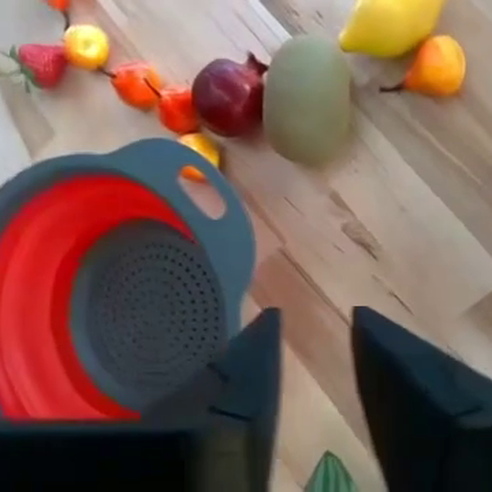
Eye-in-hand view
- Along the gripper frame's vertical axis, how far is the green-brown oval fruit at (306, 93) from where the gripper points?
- 0.049 m up
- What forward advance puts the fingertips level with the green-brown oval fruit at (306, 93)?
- 0.161 m
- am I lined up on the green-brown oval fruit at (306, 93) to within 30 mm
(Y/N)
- N
